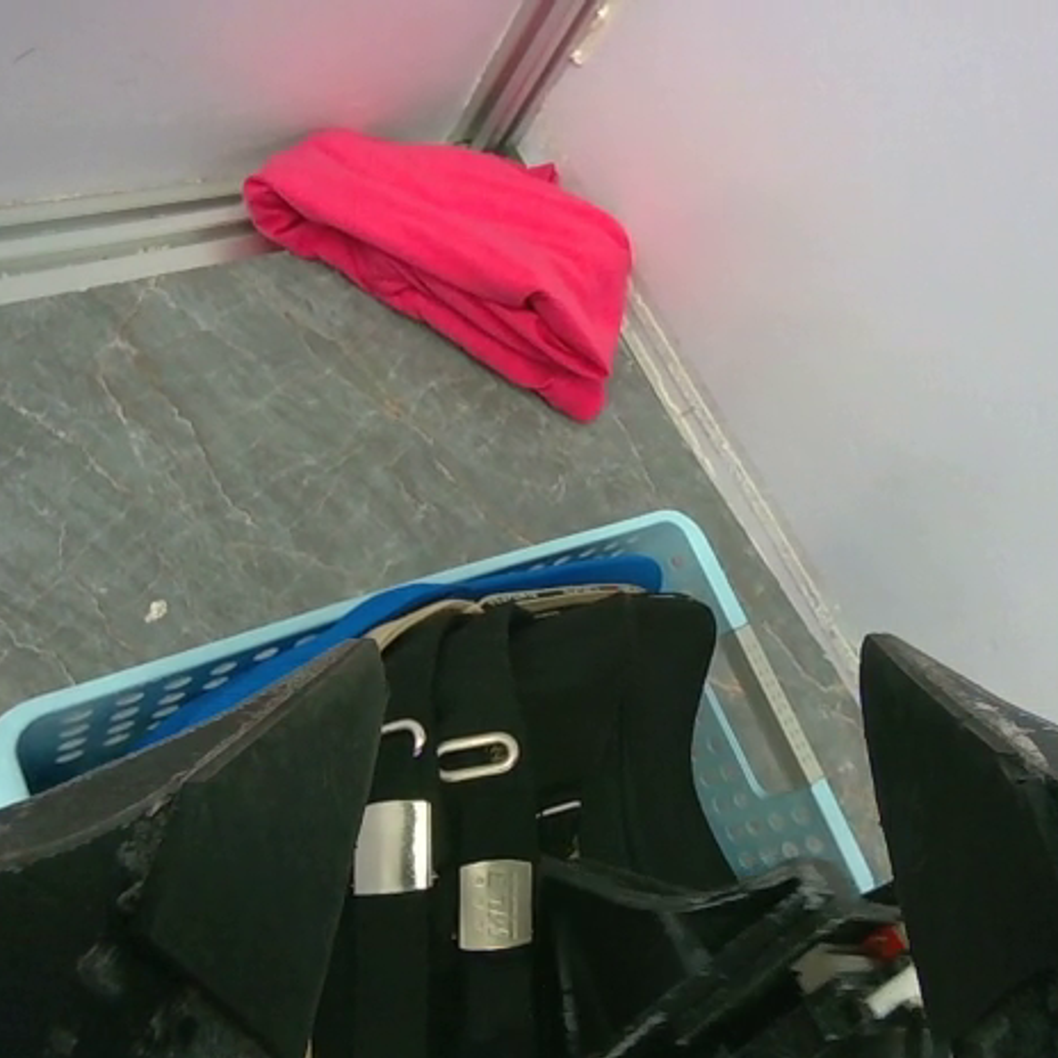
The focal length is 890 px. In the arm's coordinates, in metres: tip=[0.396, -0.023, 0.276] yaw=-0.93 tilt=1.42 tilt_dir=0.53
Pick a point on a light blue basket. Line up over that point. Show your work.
Light blue basket: pixel (67, 730)
Spot straight below the gripper: (389, 782)
Gap right in the picture ≈ -0.067 m
Gap up in the picture ≈ 0.029 m
Picture right, in the arm's axes = (cos(yaw), sin(yaw)) = (cos(-0.93), sin(-0.93)) = (0.598, -0.802)
Picture up, in the arm's axes = (-sin(yaw), cos(yaw)) = (0.802, 0.598)
Move = gap right × picture right + gap up × picture up = -0.067 × (0.598, -0.802) + 0.029 × (0.802, 0.598) = (-0.017, 0.071) m
New position = tip + move = (0.396, -0.023) + (-0.017, 0.071) = (0.379, 0.048) m
Distance to move = √((-0.017)² + 0.071²) = 0.073 m
Already lined up (within 0.02 m)? 0.073 ≥ 0.02, so no
